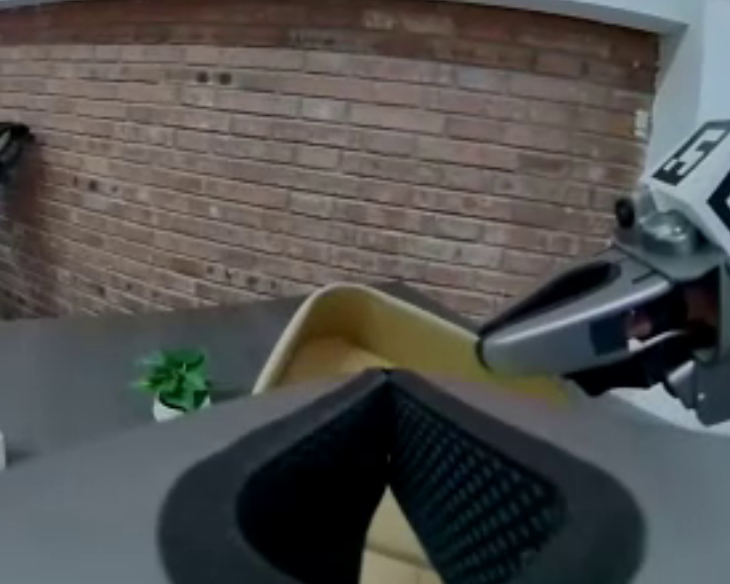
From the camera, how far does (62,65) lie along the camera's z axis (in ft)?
3.299

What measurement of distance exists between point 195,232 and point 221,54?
1.645 feet

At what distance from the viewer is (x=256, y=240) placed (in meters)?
1.052

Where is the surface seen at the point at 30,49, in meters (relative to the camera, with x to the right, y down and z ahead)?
(-1.233, -0.779, 1.014)

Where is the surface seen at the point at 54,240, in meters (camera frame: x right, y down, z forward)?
(-1.108, -0.123, 1.238)

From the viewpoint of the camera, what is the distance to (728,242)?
0.478 ft

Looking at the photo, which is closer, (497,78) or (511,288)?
(497,78)

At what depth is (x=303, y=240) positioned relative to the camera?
102.2 centimetres

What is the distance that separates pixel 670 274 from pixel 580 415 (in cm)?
13.5

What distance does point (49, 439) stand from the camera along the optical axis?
0.384 metres

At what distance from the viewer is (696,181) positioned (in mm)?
153

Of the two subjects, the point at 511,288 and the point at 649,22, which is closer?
the point at 649,22

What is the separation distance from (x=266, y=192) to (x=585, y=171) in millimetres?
791

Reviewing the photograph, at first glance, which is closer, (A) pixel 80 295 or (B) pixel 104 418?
(B) pixel 104 418

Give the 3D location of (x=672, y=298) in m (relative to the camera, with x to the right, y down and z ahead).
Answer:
(0.150, 0.011, 0.172)

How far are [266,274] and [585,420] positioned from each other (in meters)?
1.049

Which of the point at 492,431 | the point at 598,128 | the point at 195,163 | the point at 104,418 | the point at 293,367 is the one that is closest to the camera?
the point at 492,431

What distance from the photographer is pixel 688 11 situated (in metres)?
0.533

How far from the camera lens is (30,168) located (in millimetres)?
1169

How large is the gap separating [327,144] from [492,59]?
1.464ft

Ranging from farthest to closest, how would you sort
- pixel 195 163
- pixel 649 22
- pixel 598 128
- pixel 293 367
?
pixel 195 163
pixel 598 128
pixel 649 22
pixel 293 367

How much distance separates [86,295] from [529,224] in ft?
4.680

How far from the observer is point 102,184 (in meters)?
1.111
